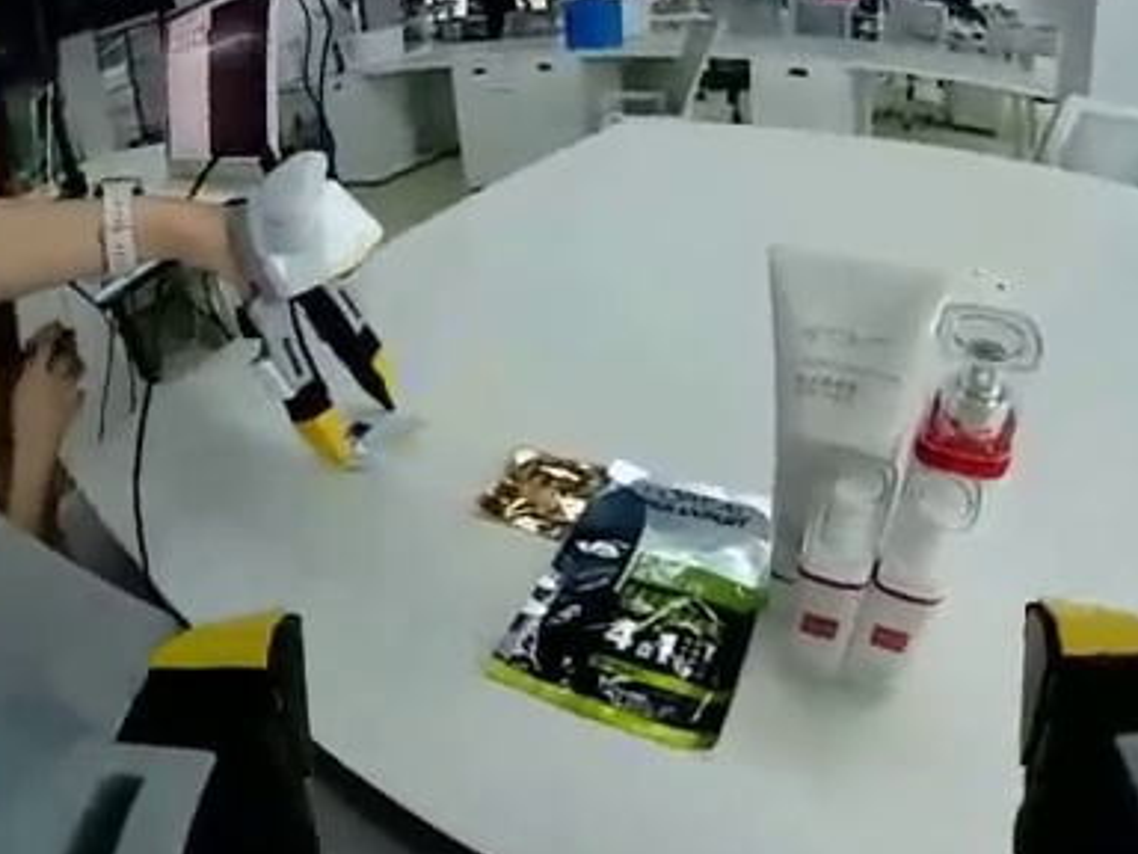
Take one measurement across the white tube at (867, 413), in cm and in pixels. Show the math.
Physical size: about 5.1 cm
Edge pixels: (777, 413), (917, 413)
Apparent size = 917 - 777 = 140 px
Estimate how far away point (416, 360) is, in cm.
50.3
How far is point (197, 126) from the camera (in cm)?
60.9
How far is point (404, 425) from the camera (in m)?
0.426
